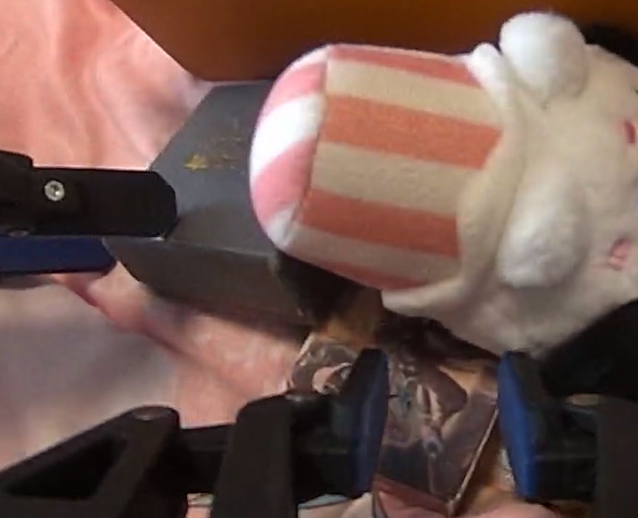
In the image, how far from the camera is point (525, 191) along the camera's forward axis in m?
0.135

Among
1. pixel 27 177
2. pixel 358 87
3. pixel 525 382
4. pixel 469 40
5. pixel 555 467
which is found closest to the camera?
pixel 555 467

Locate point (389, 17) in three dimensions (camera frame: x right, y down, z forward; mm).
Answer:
(20, -75, 204)

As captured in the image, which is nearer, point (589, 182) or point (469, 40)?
point (589, 182)

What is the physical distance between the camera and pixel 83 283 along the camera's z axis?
246 millimetres

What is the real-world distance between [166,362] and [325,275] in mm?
71

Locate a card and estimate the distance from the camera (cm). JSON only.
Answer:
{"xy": [427, 431], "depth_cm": 17.4}

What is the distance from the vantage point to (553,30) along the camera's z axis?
13.6 cm

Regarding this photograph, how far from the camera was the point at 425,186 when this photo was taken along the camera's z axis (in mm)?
134

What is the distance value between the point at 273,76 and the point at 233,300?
9.6 centimetres

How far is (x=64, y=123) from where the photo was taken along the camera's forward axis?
0.289 metres

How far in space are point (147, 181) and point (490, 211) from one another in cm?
10.0

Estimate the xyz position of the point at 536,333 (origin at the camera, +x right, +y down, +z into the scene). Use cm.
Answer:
(4.8, 1.7, 15.0)

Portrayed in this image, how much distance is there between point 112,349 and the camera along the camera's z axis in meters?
0.225

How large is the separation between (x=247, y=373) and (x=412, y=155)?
104 mm

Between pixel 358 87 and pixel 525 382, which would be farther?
pixel 358 87

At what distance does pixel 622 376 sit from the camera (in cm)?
14.2

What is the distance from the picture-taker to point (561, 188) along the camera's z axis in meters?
0.133
